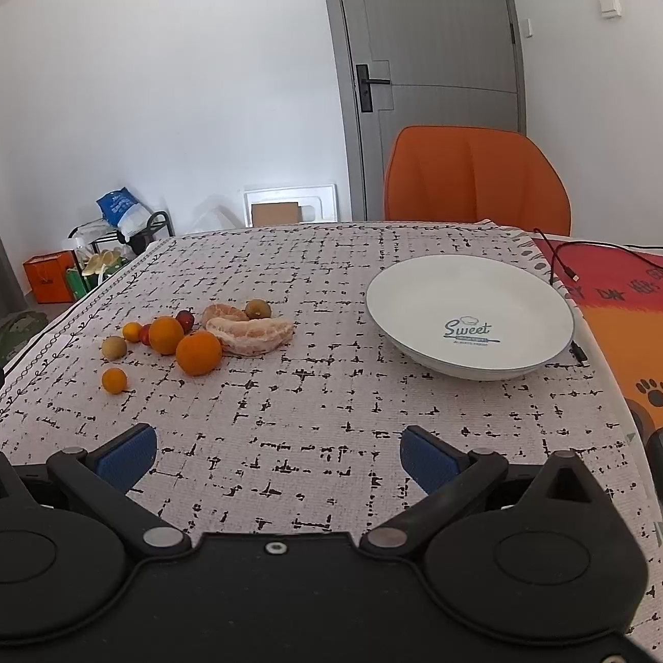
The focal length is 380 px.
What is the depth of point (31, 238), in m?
2.318
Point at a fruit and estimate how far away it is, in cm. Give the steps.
Position in the image: (199, 353)
Edge pixels: (180, 368), (217, 339)
Size in the image = √((217 − 180)² + (368 − 339)²) = 47 px
Actual size ≈ 4.3 cm
Distance from the camera = focal length × actual size / size in the image = 380 × 4.3 / 47 = 34.8 cm
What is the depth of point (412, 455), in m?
0.118
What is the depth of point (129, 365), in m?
0.380
